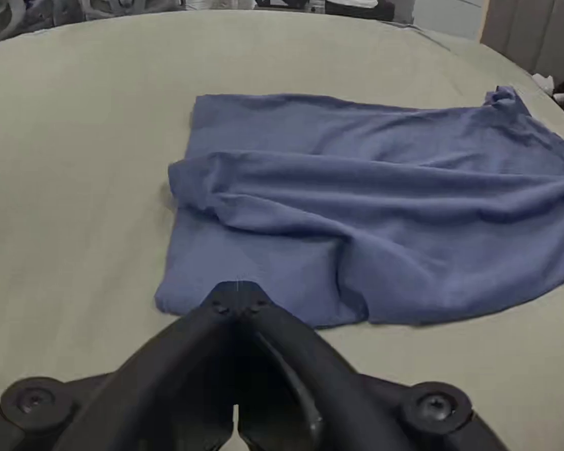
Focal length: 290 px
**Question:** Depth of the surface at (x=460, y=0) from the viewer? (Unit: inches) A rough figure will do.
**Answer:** 81 inches.

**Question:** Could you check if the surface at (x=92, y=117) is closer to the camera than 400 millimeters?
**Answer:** Yes.

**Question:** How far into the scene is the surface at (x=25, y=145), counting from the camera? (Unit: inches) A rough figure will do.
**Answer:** 10 inches.

